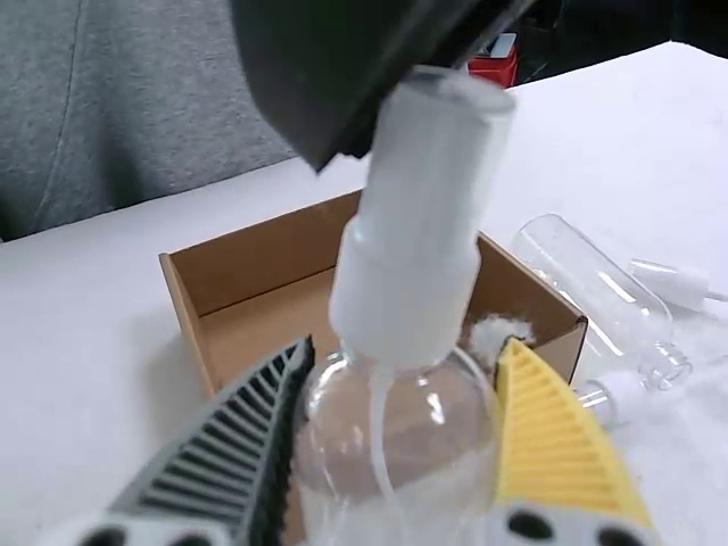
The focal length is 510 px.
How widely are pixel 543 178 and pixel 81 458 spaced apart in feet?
1.18

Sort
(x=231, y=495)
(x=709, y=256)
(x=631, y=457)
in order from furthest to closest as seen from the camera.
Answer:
(x=709, y=256)
(x=631, y=457)
(x=231, y=495)

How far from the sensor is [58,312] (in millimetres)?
363

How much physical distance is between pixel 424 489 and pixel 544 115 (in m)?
0.48

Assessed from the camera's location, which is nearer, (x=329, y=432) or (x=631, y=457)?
(x=329, y=432)

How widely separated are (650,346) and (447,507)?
20.3 cm

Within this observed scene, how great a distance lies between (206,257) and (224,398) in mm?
225

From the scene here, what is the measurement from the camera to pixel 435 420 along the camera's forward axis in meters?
0.10

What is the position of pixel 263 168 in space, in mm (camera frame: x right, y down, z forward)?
(-99, -102, 495)

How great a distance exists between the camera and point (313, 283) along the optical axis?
341 millimetres

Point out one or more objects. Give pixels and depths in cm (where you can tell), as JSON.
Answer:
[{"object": "loose bottle", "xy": [592, 284], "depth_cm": 30.0}, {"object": "counter", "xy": [91, 341], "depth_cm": 33.1}, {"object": "clear bottle", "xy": [398, 449]}]

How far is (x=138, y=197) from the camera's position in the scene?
45.7 cm

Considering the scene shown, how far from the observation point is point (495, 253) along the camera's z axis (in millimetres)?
268

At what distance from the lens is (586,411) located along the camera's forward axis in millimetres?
100

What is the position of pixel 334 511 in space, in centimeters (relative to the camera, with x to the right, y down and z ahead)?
(-0.6, 4.7, 10.3)

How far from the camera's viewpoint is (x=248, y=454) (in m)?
0.09

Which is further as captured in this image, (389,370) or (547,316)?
(547,316)

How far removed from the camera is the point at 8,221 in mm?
424
